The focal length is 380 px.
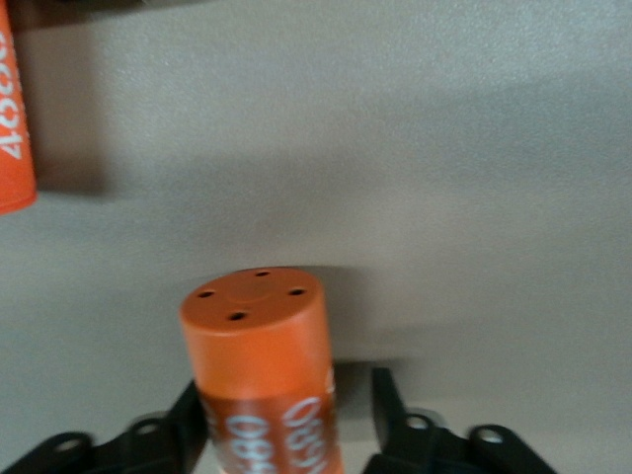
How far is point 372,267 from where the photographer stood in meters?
0.14

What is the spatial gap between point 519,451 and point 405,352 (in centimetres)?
5.8

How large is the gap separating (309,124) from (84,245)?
9.4 centimetres

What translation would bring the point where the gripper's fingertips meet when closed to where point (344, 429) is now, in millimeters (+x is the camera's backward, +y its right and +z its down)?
(0, 21, 19)

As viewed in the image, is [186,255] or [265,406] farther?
[186,255]

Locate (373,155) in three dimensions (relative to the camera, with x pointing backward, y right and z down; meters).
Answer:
(-0.128, 0.018, -0.029)

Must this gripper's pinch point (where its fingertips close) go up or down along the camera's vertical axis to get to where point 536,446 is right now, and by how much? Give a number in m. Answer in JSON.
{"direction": "down", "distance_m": 0.027}

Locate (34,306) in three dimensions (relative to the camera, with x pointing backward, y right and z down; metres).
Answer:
(-0.150, -0.113, 0.026)

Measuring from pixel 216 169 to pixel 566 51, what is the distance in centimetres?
11.7

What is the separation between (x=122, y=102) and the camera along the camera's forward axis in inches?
4.91

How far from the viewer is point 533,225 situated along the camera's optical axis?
0.13 metres

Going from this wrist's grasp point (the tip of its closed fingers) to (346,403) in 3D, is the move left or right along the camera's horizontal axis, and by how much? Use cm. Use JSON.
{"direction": "right", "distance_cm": 2.2}

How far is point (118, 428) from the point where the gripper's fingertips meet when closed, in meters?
0.08

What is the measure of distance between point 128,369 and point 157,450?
69 millimetres

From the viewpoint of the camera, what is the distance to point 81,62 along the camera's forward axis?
12.1 centimetres

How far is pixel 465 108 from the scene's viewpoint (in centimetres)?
12.2

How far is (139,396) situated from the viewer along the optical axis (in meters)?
0.16

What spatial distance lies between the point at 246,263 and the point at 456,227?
0.252 feet

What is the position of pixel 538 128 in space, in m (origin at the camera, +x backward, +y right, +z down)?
(-0.124, 0.072, -0.037)

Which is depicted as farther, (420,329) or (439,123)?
(420,329)

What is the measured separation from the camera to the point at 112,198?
135 mm

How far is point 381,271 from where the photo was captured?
141 millimetres

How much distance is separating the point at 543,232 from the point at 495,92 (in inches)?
2.05

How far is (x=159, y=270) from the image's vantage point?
144 mm
